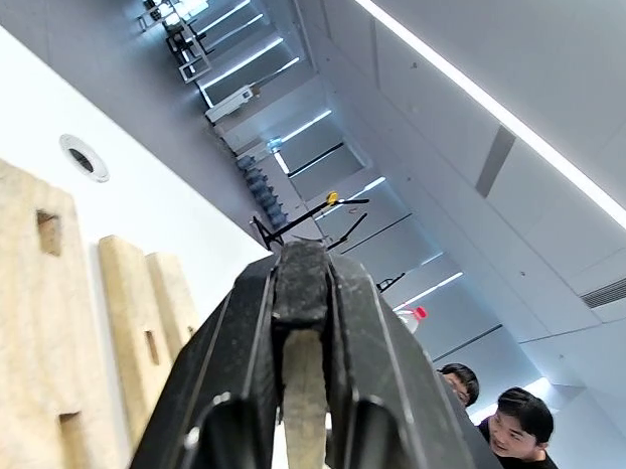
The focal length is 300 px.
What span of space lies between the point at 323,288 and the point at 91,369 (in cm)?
18.1

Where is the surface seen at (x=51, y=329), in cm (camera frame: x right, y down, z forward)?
(-14.5, 5.3, 16.7)

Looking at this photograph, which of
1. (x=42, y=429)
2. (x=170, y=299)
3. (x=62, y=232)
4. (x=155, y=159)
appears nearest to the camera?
(x=42, y=429)

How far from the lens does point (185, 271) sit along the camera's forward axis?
404mm

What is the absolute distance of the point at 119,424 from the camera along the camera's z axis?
0.199 metres

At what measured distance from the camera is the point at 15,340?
14.6 cm

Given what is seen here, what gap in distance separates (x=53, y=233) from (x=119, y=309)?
7.2cm

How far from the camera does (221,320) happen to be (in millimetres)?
62

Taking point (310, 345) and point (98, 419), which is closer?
point (310, 345)

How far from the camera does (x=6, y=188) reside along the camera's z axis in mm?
189

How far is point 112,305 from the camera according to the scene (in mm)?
245

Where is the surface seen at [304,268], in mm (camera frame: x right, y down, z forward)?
(-2, 9, 78)

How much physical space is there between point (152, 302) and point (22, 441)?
150 millimetres

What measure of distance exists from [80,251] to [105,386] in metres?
0.100

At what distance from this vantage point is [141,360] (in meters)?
0.222

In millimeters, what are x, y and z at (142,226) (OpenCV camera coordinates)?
(-203, -9, 364)

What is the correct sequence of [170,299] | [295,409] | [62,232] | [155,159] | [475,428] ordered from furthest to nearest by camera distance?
[155,159]
[170,299]
[62,232]
[295,409]
[475,428]

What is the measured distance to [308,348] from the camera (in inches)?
2.58

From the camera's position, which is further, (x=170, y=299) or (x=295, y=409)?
(x=170, y=299)

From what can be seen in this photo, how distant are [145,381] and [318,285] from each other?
20.9 cm

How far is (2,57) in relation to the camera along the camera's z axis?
11.37 inches

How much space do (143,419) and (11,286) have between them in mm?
115

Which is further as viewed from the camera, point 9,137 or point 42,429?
point 9,137
